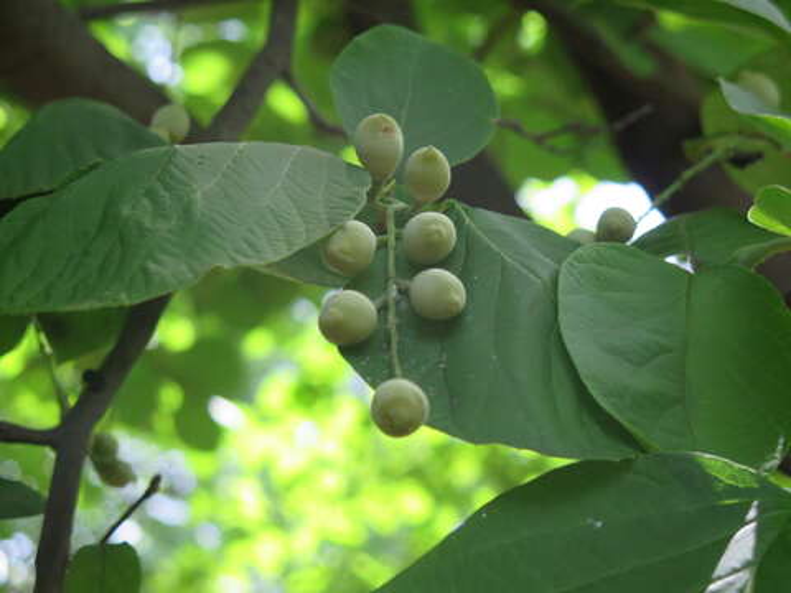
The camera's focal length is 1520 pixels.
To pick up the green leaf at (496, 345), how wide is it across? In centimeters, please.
6.7 cm.
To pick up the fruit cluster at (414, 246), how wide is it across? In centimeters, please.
3.4 cm.
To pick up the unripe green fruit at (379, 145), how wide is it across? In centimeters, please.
1.2 cm.
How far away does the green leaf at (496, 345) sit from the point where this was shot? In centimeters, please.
37.0 cm.
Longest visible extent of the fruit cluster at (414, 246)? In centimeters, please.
7.5 cm.
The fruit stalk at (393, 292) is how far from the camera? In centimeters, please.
37.3 cm.
